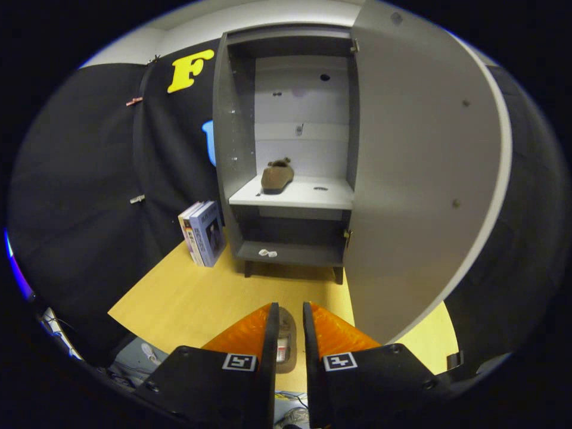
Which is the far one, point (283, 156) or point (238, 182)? point (283, 156)
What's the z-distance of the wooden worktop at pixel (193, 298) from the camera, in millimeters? 539 mm
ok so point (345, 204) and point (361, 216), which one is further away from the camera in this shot point (345, 204)
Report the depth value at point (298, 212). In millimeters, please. 830 mm
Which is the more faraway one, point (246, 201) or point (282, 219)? point (282, 219)
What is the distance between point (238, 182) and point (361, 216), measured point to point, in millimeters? 381 mm
